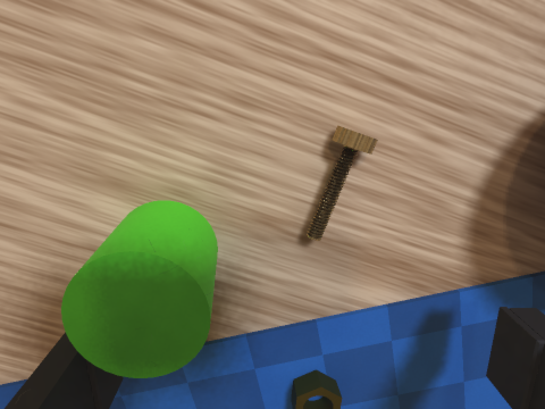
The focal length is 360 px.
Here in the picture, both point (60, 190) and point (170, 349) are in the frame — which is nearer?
point (170, 349)

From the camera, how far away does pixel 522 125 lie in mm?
117

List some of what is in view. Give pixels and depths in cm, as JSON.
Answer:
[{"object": "nut", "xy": [313, 387], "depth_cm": 12.7}, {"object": "cylinder", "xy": [145, 293], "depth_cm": 7.9}, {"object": "bolt", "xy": [338, 176], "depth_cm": 10.8}]

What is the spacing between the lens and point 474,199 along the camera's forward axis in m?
0.122

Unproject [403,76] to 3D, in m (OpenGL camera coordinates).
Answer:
(0.038, 0.037, -0.108)

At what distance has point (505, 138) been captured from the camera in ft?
0.384

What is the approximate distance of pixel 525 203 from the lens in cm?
12.5

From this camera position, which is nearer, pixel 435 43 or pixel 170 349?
pixel 170 349

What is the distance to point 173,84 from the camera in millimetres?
102

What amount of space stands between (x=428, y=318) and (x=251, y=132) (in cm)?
9.1

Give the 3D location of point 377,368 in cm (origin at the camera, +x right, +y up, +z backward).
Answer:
(3.9, -6.1, -13.7)

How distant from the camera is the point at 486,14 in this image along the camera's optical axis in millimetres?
106

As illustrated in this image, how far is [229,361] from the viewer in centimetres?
13.0

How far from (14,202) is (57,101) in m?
0.035

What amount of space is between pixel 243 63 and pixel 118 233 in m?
0.058

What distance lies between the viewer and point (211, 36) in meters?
0.100

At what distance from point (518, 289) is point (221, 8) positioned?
0.439ft
